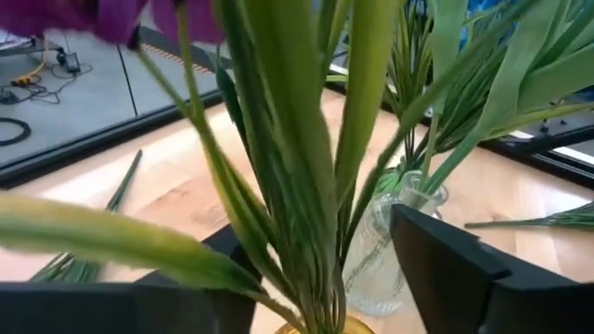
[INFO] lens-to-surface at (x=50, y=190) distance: 12.1 inches
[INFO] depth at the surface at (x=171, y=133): 17.0 inches
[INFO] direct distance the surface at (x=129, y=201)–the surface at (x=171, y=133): 5.6 inches
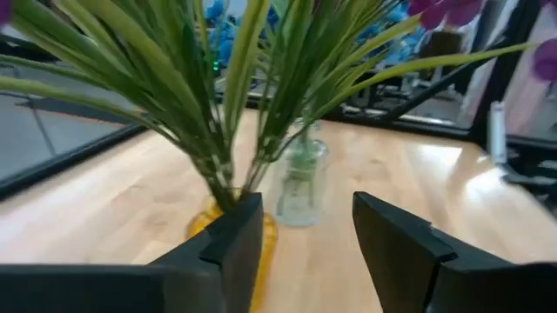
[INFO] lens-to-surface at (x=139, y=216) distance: 13.4 inches
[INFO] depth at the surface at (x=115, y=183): 15.6 inches
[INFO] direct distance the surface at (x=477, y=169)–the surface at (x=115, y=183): 24.3 inches
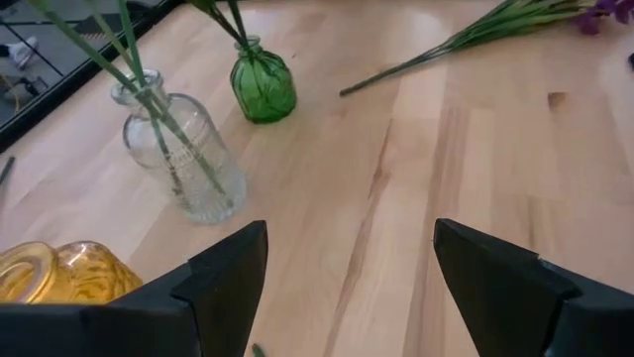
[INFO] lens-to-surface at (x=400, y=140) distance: 12.0 inches
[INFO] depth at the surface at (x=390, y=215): 10.1 inches
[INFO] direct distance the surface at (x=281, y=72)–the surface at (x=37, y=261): 10.0 inches
